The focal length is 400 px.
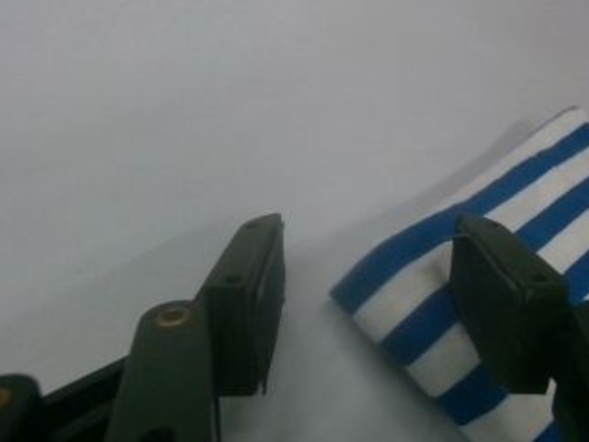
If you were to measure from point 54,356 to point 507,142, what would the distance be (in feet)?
0.59

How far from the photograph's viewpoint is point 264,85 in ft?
0.51

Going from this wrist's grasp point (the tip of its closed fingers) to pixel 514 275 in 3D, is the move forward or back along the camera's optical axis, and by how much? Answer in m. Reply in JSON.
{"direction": "back", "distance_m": 0.043}

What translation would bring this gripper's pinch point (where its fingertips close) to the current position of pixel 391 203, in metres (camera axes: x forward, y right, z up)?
(0.026, 0.014, 0.014)

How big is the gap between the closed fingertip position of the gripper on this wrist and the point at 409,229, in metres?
0.01

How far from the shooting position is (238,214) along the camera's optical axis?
0.12 m

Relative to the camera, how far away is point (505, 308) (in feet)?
0.23

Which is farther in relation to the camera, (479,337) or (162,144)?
(162,144)

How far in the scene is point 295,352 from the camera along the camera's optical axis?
0.341ft

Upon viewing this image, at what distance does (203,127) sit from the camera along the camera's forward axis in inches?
5.40

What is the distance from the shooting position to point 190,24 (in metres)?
0.16

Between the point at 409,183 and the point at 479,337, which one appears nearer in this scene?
the point at 479,337

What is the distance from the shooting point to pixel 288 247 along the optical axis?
120 millimetres

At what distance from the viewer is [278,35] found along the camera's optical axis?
0.17 metres

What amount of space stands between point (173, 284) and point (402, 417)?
6.9cm

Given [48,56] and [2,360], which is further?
[48,56]

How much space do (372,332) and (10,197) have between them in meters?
0.10

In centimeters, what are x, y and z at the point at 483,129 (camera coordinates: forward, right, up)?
(17.2, 8.5, 4.1)

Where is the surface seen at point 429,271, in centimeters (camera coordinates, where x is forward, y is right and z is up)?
(9.6, 3.3, -1.2)

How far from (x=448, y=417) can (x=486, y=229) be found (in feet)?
0.15

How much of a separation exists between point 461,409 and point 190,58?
5.69 inches

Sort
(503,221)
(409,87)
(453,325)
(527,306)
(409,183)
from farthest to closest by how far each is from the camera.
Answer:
(409,87) → (409,183) → (503,221) → (453,325) → (527,306)

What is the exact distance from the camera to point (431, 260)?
0.10 m

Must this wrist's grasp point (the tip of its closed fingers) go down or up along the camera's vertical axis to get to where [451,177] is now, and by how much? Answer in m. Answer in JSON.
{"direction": "up", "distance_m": 0.024}

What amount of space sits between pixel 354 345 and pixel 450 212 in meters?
0.05

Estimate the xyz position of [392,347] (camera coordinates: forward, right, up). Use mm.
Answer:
(105, 27, -34)

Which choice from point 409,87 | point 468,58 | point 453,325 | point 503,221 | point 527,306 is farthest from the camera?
point 468,58
